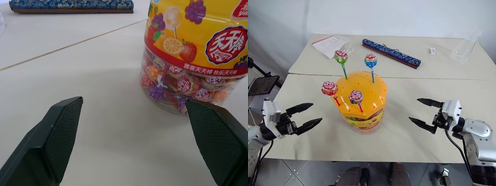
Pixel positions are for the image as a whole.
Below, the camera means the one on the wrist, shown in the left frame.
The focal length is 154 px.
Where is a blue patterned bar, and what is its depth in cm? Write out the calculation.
Pixel: (71, 5)
Edge pixels: (10, 7), (133, 7)
Span in pixels = 133 - 10 = 123 px
True span ~ 27.9 cm
Distance from the camera = focal length * true span / span in pixels = 154 * 27.9 / 123 = 34.9 cm
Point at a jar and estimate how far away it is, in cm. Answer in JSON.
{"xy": [194, 58], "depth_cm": 12.0}
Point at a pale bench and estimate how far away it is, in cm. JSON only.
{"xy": [97, 77], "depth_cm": 20.0}
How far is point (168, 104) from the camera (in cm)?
16.5
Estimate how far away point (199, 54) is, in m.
0.116
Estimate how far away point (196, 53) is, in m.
0.117
